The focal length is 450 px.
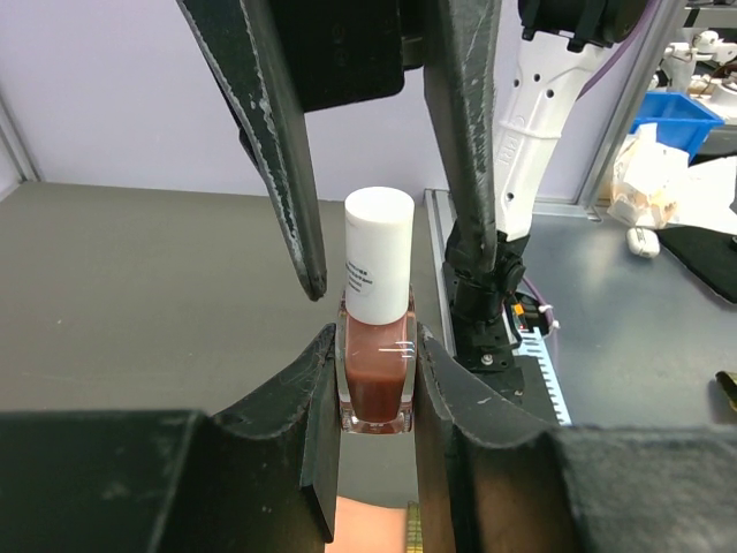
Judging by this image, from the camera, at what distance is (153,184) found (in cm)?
81.7

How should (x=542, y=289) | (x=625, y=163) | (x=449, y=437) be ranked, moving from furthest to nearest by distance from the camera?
(x=625, y=163) → (x=542, y=289) → (x=449, y=437)

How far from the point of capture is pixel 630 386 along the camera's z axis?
20.77 inches

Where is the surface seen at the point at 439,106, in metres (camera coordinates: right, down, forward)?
(0.018, -0.047, 0.123)

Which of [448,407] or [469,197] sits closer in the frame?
[448,407]

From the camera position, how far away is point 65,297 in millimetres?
578

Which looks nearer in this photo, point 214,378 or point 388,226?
point 388,226

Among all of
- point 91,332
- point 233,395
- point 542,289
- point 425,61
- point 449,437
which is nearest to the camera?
point 449,437

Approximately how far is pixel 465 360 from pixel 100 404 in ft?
1.325

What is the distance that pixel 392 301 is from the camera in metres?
0.106

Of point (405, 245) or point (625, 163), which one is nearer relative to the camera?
point (405, 245)

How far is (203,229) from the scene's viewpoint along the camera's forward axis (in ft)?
2.328

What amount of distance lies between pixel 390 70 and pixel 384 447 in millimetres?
390

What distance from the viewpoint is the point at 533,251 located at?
2.346ft

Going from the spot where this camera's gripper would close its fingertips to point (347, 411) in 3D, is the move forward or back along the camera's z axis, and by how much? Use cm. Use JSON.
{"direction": "back", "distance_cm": 3.0}

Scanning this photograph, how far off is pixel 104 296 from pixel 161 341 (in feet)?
0.399

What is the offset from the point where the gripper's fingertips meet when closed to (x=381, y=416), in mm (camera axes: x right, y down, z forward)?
(1, 17, -32)

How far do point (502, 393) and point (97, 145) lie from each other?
769 millimetres

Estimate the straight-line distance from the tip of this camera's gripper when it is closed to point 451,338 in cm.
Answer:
43.7

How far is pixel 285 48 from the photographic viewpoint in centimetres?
13.8

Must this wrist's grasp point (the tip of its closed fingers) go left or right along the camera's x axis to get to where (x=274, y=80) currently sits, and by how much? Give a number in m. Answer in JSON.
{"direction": "left", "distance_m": 0.024}

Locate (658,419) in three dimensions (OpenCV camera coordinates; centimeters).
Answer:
(31.6, 15.9, 49.5)

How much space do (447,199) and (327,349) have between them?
2.406ft

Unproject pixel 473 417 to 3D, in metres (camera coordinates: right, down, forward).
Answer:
(0.017, 0.024, 0.077)

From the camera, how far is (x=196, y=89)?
0.704m

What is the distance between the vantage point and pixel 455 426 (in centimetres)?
7.2

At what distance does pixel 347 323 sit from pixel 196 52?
70.6 cm
